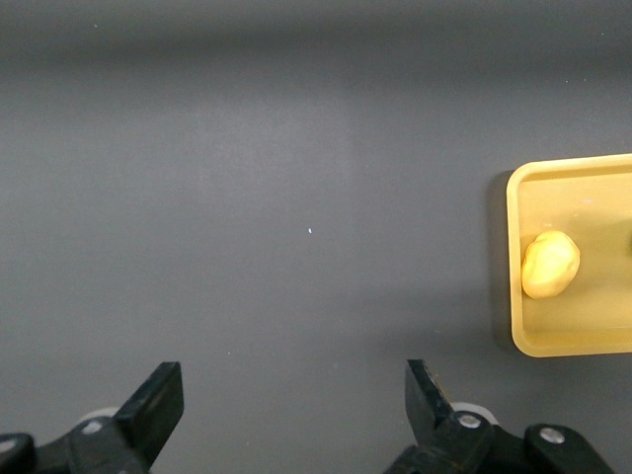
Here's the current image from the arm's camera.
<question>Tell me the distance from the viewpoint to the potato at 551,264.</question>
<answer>19.2 in, roughly.</answer>
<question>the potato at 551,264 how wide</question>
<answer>That'd be about 3.5 in.</answer>
